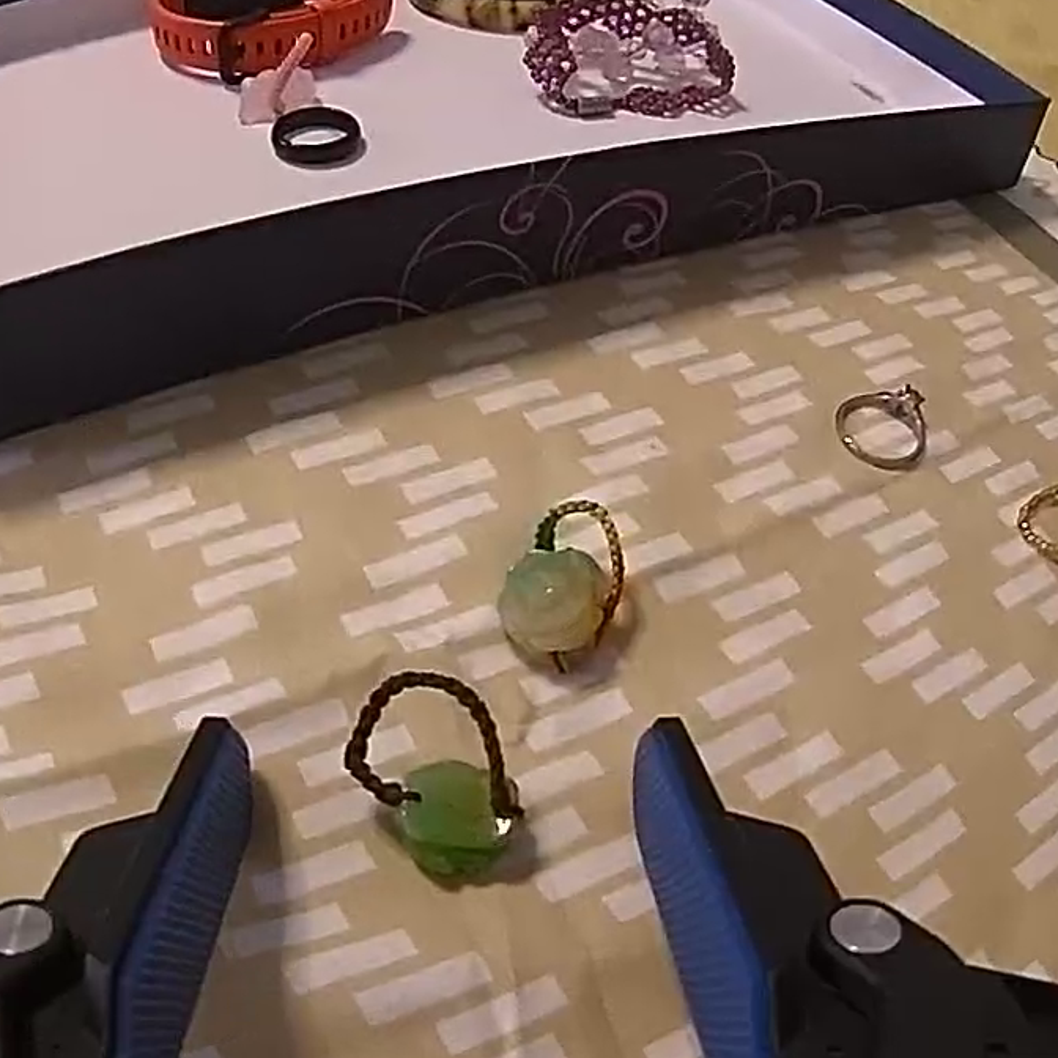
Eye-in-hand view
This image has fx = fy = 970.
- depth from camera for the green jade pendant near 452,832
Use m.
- about 0.118 m
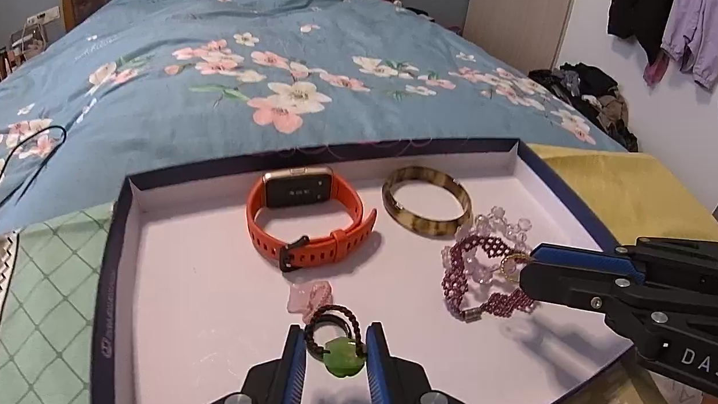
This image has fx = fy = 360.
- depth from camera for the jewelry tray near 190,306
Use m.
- about 0.167 m
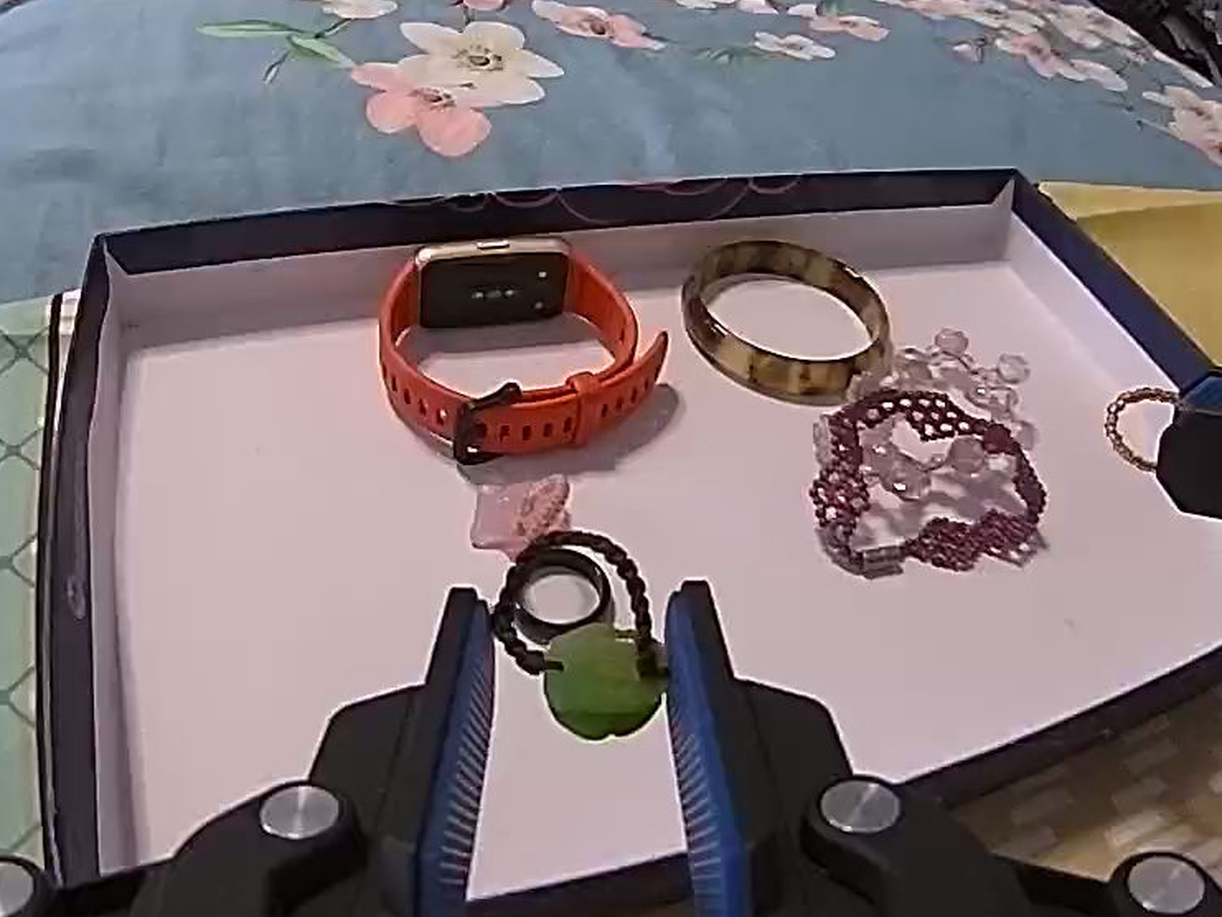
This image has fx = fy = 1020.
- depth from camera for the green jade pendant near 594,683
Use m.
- about 0.130 m
